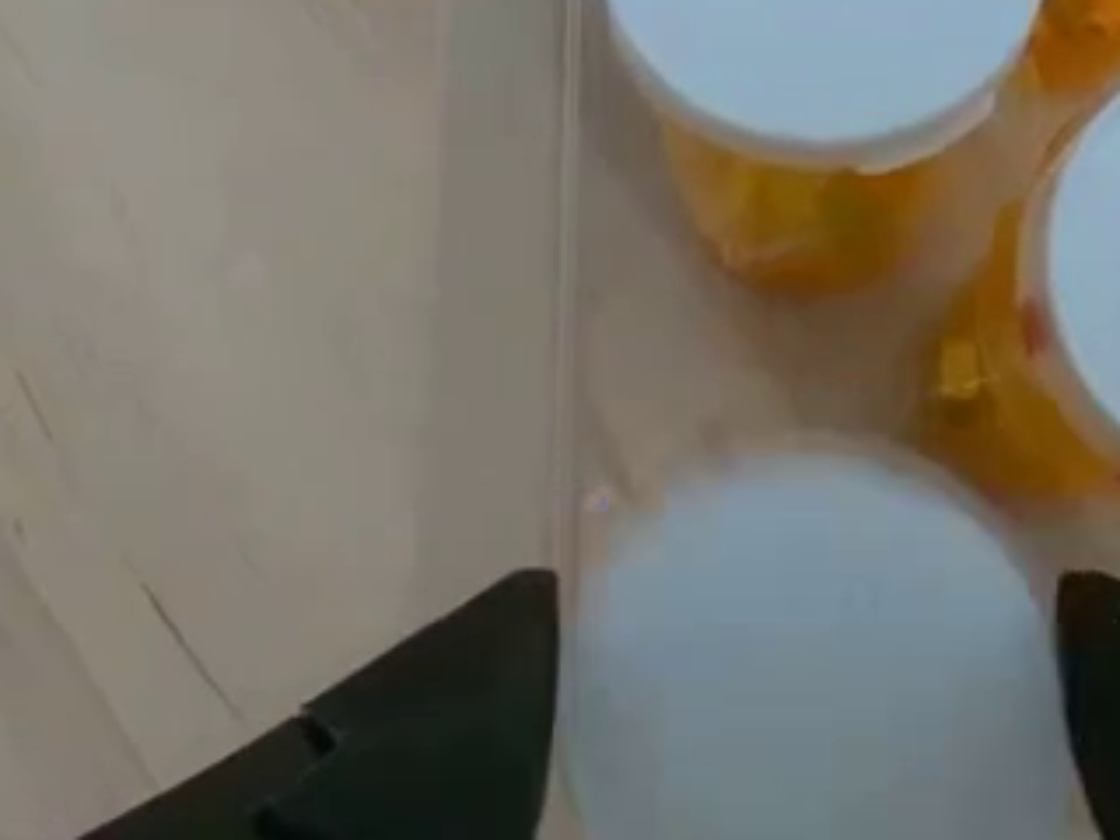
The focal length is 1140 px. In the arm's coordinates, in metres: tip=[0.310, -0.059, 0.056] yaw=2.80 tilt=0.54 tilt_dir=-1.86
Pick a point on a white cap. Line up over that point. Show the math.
White cap: pixel (810, 698)
Spot straight below the gripper: (824, 612)
Gap right in the picture ≈ -0.003 m
Gap up in the picture ≈ -0.007 m
Picture right, in the arm's axes = (cos(yaw), sin(yaw)) = (cos(2.80), sin(2.80)) = (-0.942, 0.335)
Picture up, in the arm's axes = (-sin(yaw), cos(yaw)) = (-0.335, -0.942)
Move = gap right × picture right + gap up × picture up = -0.003 × (-0.942, 0.335) + (-0.007) × (-0.335, -0.942) = (0.005, 0.006) m
New position = tip + move = (0.310, -0.059) + (0.005, 0.006) = (0.315, -0.053) m
Length of the move = √(0.005² + 0.006²) = 0.008 m
Lined up already (within 0.02 m)? 0.008 < 0.02, so yes
